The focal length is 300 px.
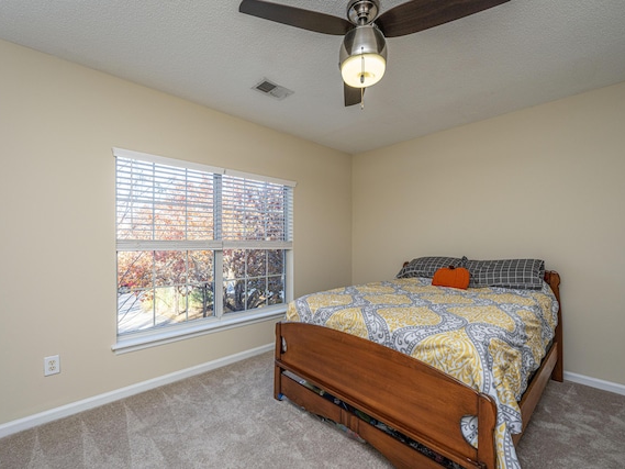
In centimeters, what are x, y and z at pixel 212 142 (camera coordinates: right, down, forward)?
(-94, -86, 275)

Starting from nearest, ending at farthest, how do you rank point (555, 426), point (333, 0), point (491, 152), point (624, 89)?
point (333, 0) < point (555, 426) < point (624, 89) < point (491, 152)

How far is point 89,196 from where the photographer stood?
210 cm

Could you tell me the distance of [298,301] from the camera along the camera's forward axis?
83.4 inches

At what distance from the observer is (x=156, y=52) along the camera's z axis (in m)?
1.92

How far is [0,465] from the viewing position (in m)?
1.52

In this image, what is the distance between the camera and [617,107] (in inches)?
94.5

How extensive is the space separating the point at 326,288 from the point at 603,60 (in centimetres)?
313

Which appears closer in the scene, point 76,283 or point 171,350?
point 76,283

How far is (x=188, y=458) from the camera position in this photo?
62.7 inches

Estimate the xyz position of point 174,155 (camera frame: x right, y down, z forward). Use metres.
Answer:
(-1.19, -0.68, 2.50)

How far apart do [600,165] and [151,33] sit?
11.2 feet

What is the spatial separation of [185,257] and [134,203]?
2.03ft

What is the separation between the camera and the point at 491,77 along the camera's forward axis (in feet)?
7.43

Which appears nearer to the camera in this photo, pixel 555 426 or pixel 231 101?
pixel 555 426

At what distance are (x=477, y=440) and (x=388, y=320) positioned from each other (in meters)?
0.61

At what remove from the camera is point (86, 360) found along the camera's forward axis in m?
2.06

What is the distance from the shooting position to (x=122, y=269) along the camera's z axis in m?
2.32

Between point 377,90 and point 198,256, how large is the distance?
212 cm

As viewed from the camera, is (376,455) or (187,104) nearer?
(376,455)

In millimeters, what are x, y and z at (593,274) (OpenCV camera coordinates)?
(2288, 322, 2497)

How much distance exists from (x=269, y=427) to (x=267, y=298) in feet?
5.18

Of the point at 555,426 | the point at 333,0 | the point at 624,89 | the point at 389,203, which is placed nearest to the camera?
the point at 333,0
